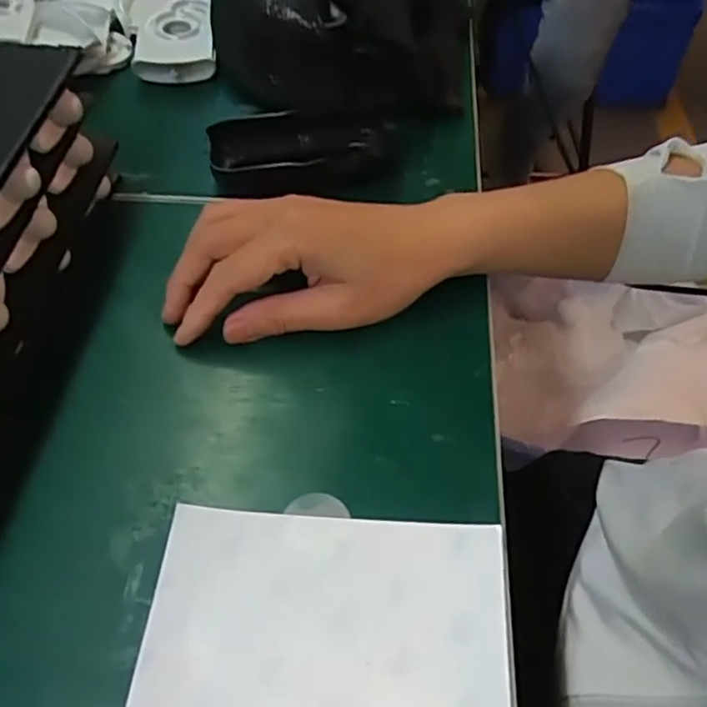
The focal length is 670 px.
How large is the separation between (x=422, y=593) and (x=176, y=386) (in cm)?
15.1

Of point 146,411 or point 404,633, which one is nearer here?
point 404,633

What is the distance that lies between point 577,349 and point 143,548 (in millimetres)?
998

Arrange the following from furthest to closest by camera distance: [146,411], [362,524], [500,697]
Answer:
[146,411]
[362,524]
[500,697]

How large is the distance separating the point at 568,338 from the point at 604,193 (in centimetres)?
81.9

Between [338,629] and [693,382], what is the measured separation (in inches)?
38.51

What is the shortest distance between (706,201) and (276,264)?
231 millimetres

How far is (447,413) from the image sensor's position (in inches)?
12.34

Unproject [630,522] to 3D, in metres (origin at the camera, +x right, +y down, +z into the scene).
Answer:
(0.169, 0.103, 0.409)

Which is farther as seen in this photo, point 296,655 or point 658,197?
point 658,197

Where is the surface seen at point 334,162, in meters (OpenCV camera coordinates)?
(-0.011, -0.114, 0.403)

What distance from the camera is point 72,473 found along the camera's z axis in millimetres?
299

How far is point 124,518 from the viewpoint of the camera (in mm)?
283

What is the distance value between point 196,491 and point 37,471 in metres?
0.076

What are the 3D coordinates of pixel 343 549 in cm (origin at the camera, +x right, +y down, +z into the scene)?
(-0.4, 8.0, 27.4)

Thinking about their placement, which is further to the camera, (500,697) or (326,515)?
(326,515)

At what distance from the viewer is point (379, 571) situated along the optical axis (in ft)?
0.881

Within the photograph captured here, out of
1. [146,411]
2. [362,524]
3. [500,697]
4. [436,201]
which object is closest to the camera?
[500,697]

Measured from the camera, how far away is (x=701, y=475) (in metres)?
0.420

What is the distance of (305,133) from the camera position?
430 mm

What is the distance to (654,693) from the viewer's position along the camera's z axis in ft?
1.103

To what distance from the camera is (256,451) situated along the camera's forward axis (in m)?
0.302

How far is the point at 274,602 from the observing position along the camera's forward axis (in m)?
0.263
